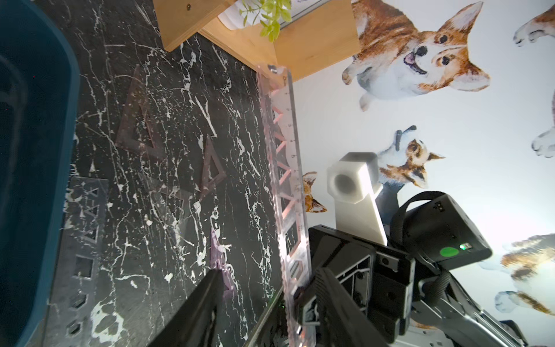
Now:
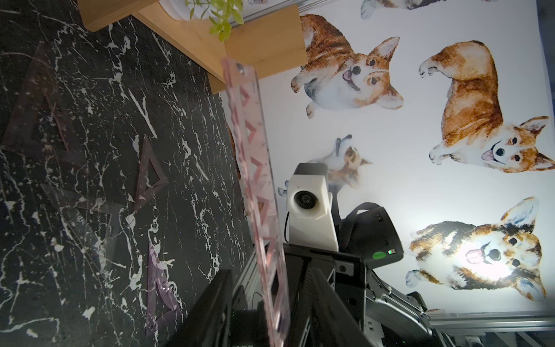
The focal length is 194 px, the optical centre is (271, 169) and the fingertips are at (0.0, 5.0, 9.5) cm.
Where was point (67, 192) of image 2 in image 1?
[154, 180]
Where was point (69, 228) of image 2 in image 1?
[155, 208]
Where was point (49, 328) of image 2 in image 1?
[144, 283]
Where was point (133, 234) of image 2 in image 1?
[199, 218]
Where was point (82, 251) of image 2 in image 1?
[164, 227]
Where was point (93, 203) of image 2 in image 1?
[171, 190]
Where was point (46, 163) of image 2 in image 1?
[141, 157]
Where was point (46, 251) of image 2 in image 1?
[141, 224]
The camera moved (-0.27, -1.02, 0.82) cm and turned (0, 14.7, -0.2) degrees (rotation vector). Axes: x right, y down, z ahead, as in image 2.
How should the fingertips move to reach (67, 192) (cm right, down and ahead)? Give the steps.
Match in image 1: (154, 180)
Lens distortion: small
With the camera's turn undone = (154, 180) rotated by (0, -14.7, 0.2) degrees = (71, 182)
Parallax in y = 182 - 192 = -10 px
Pixels from centre = 182 - 169 = 13 px
Depth = (focal length * move down - pixels from centre * move ahead) / parallax = (194 * (-1.02) - 13 * 0.82) / (-10) = (-197.88 - 10.66) / (-10) = -208.54 / (-10) = 20.9 cm
Right of the camera: about -22.0 cm
Down from the camera: about 2.3 cm
From the fingertips = (right, down, depth) - fingertips = (-22.0, 2.3, 20.9) - (0.0, 5.0, 9.5) = (-22.0, -2.7, 11.4) cm
Between the fingers? no
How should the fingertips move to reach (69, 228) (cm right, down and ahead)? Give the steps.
Match in image 1: (155, 208)
Lens distortion: small
With the camera's turn undone = (155, 208) rotated by (0, -14.7, 0.2) degrees = (73, 216)
Parallax in y = 216 - 228 = -12 px
Pixels from centre = 216 - 169 = 47 px
Depth = (focal length * move down - pixels from centre * move ahead) / parallax = (194 * (-1.02) - 47 * 0.82) / (-12) = (-197.88 - 38.54) / (-12) = -236.42 / (-12) = 19.7 cm
Right of the camera: about -20.5 cm
Down from the camera: about 5.7 cm
From the fingertips = (right, down, depth) - fingertips = (-20.5, 5.7, 19.7) - (0.0, 5.0, 9.5) = (-20.5, 0.7, 10.2) cm
Between the fingers? no
